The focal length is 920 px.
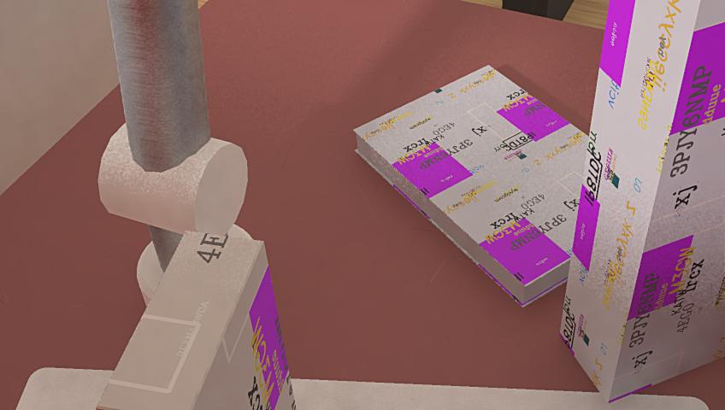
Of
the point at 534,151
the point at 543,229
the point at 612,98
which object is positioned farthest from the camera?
the point at 534,151

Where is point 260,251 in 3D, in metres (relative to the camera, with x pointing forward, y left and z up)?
(0.407, 0.045, -0.021)

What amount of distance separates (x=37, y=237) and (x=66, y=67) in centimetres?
30.1

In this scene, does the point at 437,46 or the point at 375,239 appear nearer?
the point at 375,239

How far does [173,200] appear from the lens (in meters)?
0.518

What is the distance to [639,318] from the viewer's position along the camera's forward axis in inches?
19.34

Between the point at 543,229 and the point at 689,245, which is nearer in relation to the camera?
the point at 689,245

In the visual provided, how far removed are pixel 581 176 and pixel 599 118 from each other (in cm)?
20.8

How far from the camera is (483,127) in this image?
69.8cm

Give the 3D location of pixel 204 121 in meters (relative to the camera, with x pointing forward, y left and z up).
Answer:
(0.521, 0.089, 0.047)

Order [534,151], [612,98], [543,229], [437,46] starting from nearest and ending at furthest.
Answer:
[612,98]
[543,229]
[534,151]
[437,46]

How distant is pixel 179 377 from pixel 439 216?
32.0 centimetres

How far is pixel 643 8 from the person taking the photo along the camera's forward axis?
0.388 metres

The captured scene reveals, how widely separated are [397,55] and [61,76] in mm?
349

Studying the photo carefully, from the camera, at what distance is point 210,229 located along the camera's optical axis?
0.538m

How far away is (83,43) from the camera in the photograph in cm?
93.3

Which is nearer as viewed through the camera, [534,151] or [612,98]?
[612,98]

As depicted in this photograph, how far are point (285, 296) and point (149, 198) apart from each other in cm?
13.3

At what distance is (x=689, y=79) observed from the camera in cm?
37.9

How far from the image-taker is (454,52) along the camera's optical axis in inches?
31.74

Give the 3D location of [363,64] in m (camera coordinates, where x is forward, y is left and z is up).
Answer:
(0.801, -0.001, 0.123)

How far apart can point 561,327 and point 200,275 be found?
0.876ft

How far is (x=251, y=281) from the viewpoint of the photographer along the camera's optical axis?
400mm
